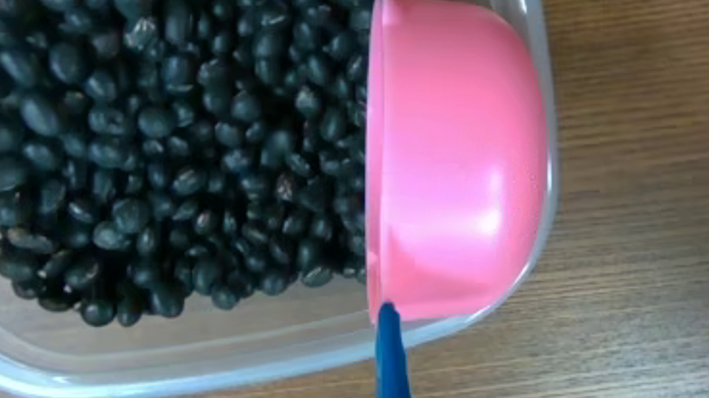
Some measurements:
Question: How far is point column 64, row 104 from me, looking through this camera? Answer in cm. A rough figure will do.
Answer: Looks like 17cm.

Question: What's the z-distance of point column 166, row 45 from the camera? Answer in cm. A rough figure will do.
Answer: Its depth is about 17cm.

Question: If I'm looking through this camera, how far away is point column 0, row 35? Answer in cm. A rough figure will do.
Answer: Looks like 16cm.

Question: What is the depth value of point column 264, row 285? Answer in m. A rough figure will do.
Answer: 0.19m, roughly.

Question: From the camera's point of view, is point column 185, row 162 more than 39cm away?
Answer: no

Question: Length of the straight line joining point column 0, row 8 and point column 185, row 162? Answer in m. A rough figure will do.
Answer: I'd say 0.06m.

